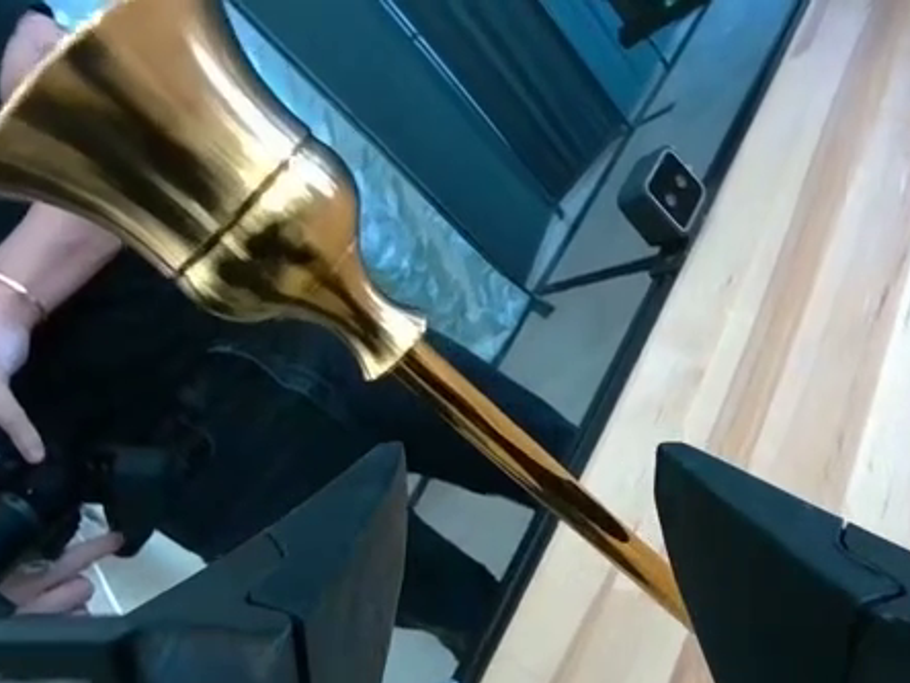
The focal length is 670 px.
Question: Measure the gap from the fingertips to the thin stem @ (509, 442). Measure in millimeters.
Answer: About 17 mm.

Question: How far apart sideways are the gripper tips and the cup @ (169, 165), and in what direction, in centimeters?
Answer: Left: 3.9 cm.

